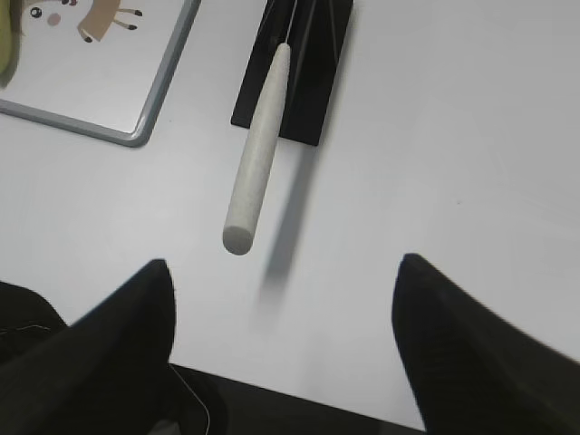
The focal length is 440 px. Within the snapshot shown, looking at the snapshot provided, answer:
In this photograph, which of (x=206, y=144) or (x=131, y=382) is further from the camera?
(x=206, y=144)

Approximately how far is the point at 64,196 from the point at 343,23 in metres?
0.28

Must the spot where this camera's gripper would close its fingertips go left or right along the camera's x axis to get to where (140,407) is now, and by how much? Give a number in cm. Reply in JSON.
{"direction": "left", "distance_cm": 3.1}

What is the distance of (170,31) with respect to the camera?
0.40m

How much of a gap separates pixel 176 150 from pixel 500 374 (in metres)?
0.34

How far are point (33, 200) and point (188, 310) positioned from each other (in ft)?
0.49

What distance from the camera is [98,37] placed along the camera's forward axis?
1.271ft

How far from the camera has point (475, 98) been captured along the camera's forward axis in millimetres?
408

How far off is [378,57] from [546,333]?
27.4 cm

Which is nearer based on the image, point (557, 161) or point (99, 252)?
point (99, 252)

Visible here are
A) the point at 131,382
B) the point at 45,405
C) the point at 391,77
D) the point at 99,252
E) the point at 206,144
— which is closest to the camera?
the point at 45,405

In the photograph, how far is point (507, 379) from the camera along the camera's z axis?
6.8 cm

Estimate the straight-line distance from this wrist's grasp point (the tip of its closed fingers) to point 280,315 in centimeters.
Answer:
23.4

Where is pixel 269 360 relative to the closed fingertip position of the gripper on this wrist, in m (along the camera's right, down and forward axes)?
(-0.015, 0.095, 0.216)

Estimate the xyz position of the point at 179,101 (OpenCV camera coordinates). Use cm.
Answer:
(-9.7, -8.7, 38.7)

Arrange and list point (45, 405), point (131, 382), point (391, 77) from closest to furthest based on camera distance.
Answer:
point (45, 405)
point (131, 382)
point (391, 77)

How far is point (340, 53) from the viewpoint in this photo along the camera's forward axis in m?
0.41

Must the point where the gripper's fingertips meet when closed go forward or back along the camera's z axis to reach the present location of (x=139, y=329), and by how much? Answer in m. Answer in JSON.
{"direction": "back", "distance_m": 0.027}

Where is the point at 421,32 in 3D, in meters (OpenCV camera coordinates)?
(0.123, -0.159, 0.422)

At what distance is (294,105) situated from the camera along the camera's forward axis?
387mm

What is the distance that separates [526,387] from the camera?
0.07 meters

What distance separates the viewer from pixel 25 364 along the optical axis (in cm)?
7.2

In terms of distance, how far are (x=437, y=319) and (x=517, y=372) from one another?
25 mm

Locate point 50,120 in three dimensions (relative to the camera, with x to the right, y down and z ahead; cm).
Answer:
(-19.6, -6.5, 36.5)

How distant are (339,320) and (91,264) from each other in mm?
197

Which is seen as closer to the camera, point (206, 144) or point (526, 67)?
point (206, 144)

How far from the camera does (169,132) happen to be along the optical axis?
378 millimetres
